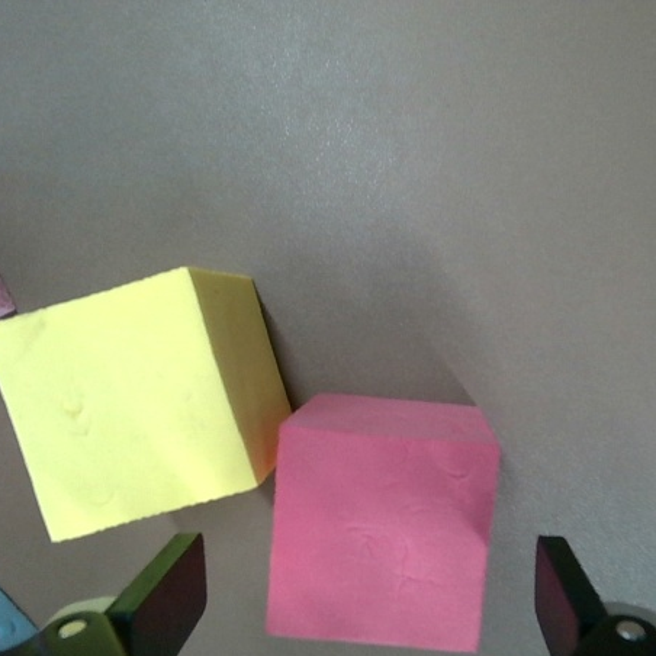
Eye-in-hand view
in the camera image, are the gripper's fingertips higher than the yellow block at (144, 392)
No
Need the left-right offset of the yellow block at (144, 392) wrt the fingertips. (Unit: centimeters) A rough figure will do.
6 cm left
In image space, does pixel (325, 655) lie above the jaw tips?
No
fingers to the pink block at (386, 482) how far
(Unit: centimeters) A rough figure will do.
Approx. 3 cm
